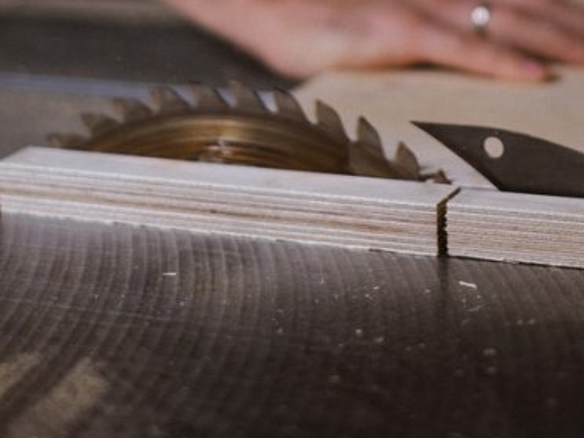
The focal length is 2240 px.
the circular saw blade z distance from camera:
0.89 m
